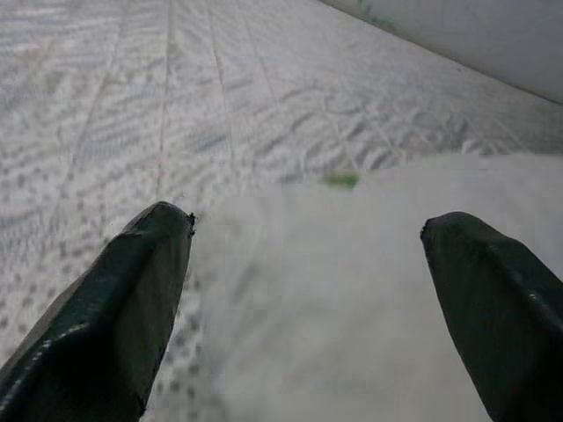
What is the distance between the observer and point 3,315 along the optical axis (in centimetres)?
28.0

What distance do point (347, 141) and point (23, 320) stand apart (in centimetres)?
50.1

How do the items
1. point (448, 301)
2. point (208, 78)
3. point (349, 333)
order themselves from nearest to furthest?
point (448, 301)
point (349, 333)
point (208, 78)

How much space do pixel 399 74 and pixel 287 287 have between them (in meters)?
0.867

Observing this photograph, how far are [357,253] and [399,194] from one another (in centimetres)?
7.5

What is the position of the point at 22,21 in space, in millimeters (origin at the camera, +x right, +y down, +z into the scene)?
(-474, -339, 651)

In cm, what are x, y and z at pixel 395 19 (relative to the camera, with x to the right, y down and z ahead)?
(38.4, -63.9, 121.2)

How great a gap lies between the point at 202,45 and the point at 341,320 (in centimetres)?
72.5

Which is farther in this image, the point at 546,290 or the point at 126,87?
the point at 126,87

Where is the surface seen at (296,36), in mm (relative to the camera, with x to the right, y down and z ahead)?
(35, -454, 947)

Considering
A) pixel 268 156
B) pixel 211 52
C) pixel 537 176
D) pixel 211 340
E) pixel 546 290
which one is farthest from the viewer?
pixel 211 52

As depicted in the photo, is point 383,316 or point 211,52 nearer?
point 383,316

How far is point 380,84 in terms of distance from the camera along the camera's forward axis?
83.8 cm

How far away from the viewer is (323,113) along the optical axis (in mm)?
661

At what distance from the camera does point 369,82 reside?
0.835 m

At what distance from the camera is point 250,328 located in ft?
0.718

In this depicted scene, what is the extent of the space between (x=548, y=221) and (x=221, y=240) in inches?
9.47

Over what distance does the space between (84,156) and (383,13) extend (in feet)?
3.799

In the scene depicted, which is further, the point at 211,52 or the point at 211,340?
the point at 211,52

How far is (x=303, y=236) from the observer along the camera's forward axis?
242mm

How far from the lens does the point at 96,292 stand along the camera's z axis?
60 mm

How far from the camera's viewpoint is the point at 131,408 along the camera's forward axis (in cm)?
6.8

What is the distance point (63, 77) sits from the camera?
1.787 feet
